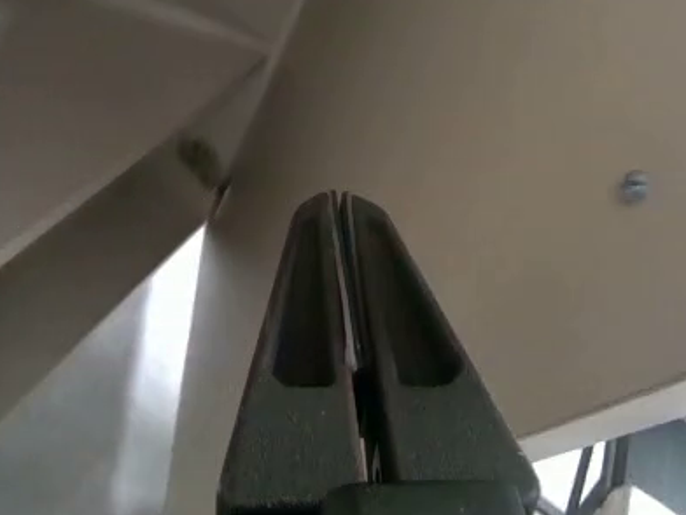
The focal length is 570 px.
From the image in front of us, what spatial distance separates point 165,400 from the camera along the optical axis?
72.7 centimetres

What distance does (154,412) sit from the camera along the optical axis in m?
0.711

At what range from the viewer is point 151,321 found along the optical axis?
2.483 feet

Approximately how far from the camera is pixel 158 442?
0.697m
